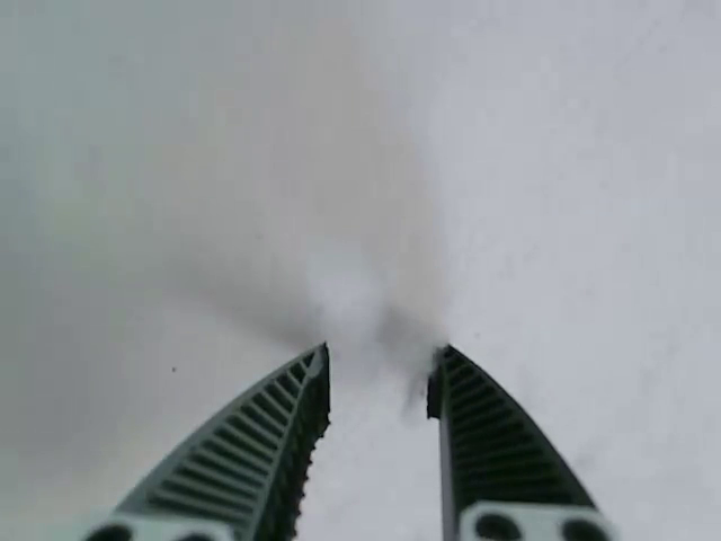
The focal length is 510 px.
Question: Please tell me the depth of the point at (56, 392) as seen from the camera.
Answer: Approx. 13.4 cm

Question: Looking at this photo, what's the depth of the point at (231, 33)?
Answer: Approx. 11.2 cm

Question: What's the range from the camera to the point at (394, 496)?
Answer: Approx. 15.0 cm

